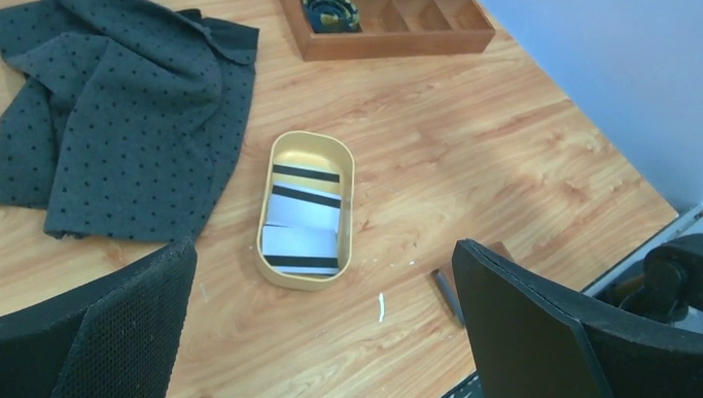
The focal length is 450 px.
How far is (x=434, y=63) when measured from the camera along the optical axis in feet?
2.478

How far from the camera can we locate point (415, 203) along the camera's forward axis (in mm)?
596

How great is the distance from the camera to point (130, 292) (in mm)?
97

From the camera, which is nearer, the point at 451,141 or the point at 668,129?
the point at 451,141

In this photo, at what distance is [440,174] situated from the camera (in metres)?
0.635

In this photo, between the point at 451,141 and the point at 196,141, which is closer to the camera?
the point at 196,141

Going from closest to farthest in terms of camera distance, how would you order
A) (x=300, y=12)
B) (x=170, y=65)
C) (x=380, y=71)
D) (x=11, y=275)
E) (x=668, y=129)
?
(x=11, y=275)
(x=170, y=65)
(x=300, y=12)
(x=380, y=71)
(x=668, y=129)

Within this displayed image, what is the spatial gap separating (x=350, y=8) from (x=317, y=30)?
0.066m

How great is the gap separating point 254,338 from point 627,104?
73.9cm

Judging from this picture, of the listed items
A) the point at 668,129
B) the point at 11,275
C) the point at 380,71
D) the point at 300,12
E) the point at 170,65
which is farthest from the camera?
the point at 668,129

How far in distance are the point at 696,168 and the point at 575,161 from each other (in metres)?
0.197

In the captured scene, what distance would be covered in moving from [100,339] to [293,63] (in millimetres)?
618

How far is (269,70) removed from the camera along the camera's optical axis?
0.635 m

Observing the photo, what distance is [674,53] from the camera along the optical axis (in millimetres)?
712

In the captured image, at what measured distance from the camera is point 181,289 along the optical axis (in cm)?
13.2

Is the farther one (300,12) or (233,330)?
(300,12)

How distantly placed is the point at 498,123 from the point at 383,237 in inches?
12.31

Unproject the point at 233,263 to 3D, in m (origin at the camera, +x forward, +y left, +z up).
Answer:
(0.481, 0.130, -0.070)

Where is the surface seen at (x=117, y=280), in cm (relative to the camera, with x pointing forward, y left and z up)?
(9.8, 5.3, -1.9)

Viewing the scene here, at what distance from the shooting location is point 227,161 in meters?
0.528

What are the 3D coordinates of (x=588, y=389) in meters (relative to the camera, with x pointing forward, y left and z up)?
(0.075, -0.039, -0.031)

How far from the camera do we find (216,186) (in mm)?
498

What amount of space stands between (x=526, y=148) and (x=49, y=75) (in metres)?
0.654
